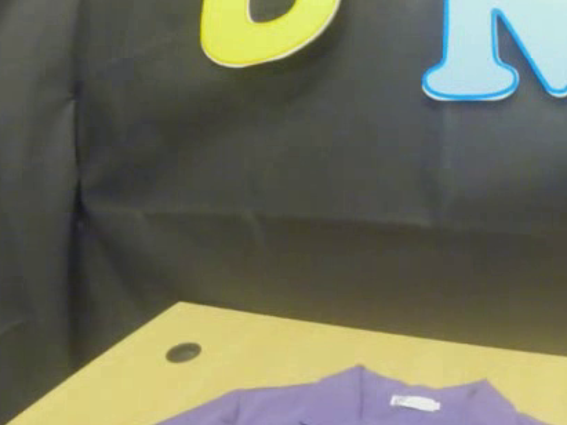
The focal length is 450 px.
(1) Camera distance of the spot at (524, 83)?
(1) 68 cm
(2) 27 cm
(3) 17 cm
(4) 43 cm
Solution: (4) 43 cm
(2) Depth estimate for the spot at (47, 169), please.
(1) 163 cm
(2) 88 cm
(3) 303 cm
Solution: (2) 88 cm
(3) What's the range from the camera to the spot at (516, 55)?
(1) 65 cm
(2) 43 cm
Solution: (2) 43 cm
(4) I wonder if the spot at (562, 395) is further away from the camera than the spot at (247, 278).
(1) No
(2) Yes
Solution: (1) No
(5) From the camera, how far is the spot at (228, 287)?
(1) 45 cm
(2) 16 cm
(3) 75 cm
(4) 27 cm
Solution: (3) 75 cm
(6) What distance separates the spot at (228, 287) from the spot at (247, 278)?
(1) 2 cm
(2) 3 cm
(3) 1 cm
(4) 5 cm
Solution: (4) 5 cm
